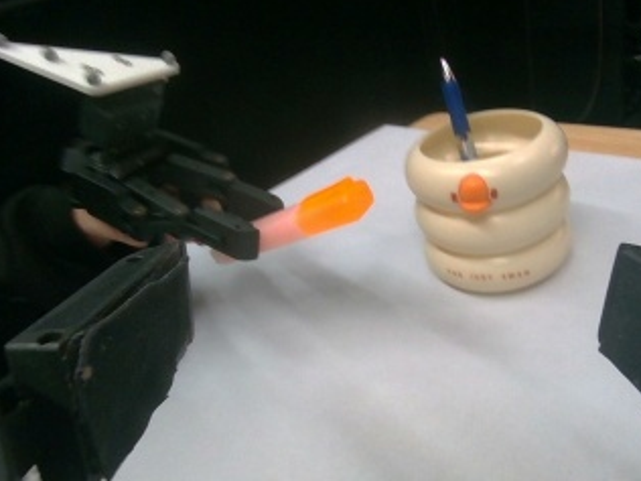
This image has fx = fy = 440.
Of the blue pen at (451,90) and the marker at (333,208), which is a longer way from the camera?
My answer is the blue pen.
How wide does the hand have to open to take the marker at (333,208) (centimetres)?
Close to 2.0 centimetres.
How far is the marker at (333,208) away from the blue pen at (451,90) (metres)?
That's roughly 0.146 metres.
